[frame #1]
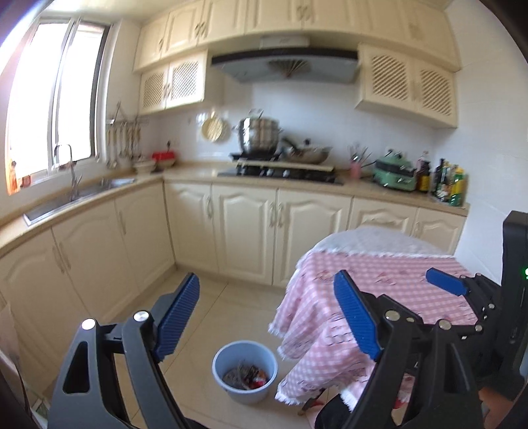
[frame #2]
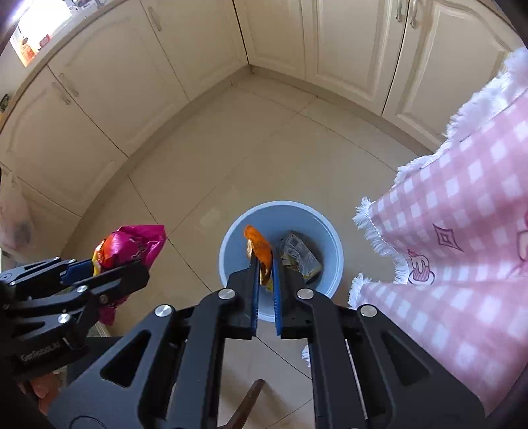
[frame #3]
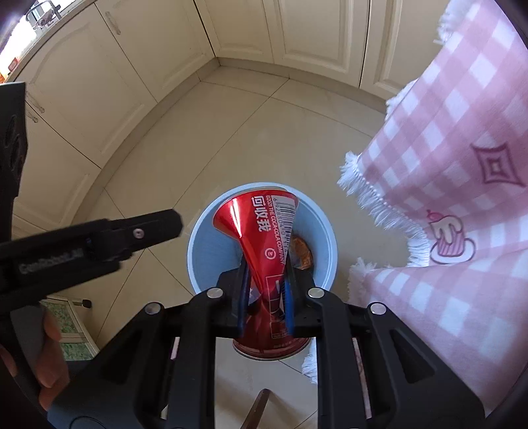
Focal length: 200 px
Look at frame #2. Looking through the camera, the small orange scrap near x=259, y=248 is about 11.8 cm away.
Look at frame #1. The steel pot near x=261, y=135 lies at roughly 125.2 cm from the camera.
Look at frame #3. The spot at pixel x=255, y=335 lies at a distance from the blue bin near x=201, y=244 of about 29.2 cm.
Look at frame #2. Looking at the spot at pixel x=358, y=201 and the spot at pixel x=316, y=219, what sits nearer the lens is the spot at pixel x=316, y=219.
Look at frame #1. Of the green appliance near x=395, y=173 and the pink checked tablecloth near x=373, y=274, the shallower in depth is the pink checked tablecloth.
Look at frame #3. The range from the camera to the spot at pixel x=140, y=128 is 82.6 cm.
